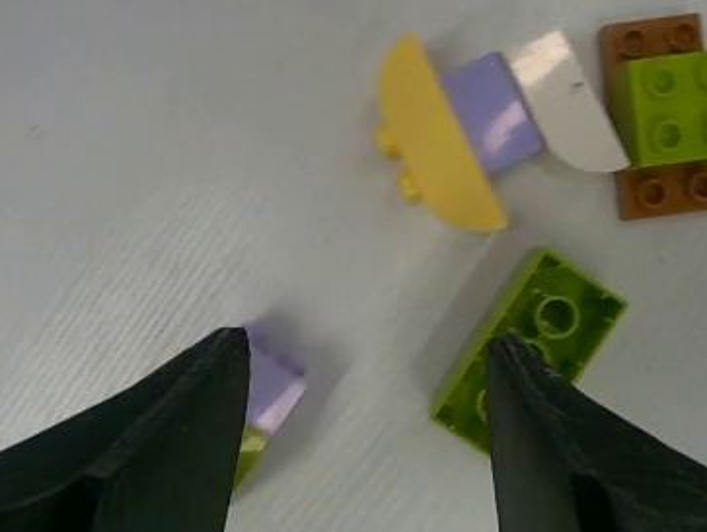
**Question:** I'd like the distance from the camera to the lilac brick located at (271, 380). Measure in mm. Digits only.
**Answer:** 220

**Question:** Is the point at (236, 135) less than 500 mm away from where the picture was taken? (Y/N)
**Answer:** Y.

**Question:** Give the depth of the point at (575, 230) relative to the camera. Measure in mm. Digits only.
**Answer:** 245

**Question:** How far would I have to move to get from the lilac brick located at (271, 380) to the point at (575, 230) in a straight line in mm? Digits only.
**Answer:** 108

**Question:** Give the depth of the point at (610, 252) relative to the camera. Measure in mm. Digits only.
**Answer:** 245

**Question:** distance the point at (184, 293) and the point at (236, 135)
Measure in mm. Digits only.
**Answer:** 54

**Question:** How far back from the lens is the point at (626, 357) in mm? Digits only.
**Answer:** 246

